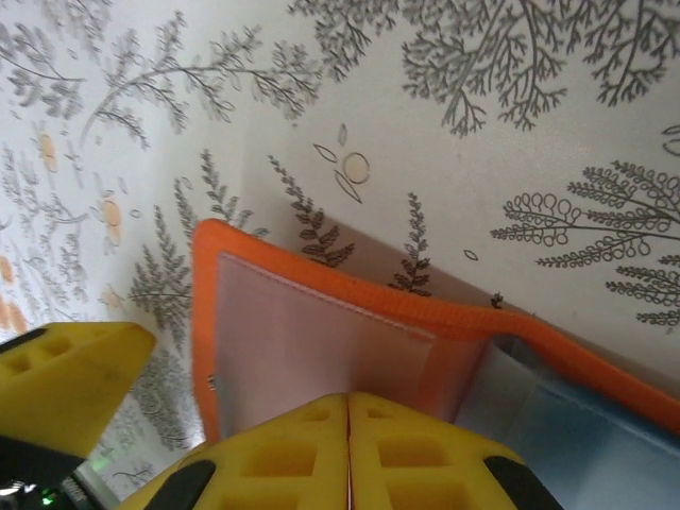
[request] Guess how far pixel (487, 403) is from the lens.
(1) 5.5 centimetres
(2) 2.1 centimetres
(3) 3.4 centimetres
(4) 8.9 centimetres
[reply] 4
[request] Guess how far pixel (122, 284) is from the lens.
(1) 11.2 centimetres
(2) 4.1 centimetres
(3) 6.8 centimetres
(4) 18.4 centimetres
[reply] 4
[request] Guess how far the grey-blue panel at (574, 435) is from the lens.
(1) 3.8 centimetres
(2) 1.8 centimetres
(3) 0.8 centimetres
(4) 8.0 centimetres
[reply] 4
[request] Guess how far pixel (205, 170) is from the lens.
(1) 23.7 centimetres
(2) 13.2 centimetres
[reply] 2
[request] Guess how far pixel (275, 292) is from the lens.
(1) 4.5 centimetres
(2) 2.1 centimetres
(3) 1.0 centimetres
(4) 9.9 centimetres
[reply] 4
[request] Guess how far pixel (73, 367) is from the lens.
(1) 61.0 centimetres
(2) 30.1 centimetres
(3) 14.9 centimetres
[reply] 3
